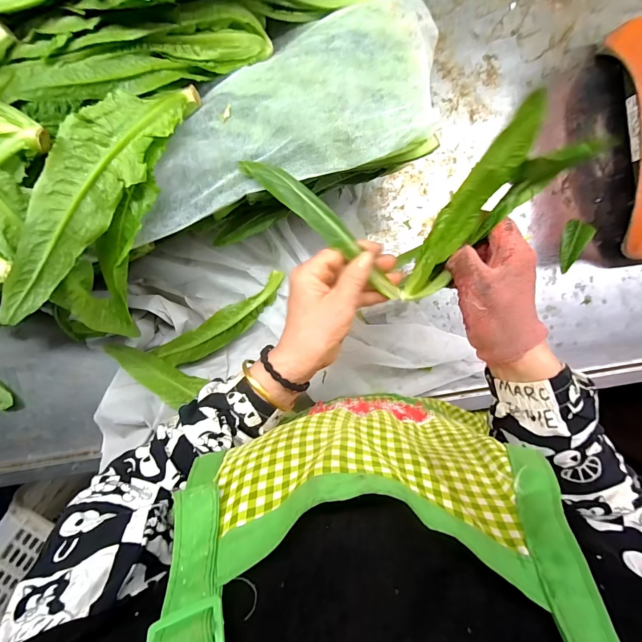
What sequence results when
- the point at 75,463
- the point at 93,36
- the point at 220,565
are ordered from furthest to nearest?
the point at 75,463 > the point at 93,36 > the point at 220,565

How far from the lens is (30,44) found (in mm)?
267

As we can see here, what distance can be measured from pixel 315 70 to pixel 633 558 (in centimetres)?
43.7

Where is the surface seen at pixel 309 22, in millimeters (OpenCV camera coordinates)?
(-11, -288, 332)

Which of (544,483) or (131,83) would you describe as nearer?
(544,483)

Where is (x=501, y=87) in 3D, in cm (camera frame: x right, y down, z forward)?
(24.0, -31.1, 45.9)

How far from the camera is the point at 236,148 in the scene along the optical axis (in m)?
0.300

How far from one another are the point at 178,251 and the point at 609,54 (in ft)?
1.989

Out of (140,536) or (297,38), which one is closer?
(140,536)

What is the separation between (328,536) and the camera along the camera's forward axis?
0.184 m

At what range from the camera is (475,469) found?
229 mm

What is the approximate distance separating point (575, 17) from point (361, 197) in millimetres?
364

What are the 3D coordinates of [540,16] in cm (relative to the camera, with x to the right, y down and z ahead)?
(28.8, -40.0, 45.2)

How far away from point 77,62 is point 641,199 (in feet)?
1.995

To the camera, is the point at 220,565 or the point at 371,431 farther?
the point at 371,431

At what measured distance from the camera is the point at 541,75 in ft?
1.513

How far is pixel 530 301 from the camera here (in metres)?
0.277

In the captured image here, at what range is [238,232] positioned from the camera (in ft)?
1.267

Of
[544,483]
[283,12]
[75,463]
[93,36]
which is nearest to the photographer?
[544,483]

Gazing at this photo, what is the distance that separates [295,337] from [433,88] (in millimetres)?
400

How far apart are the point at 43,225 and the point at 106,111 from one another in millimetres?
101

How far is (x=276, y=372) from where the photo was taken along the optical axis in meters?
0.296

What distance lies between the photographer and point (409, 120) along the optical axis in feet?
0.968
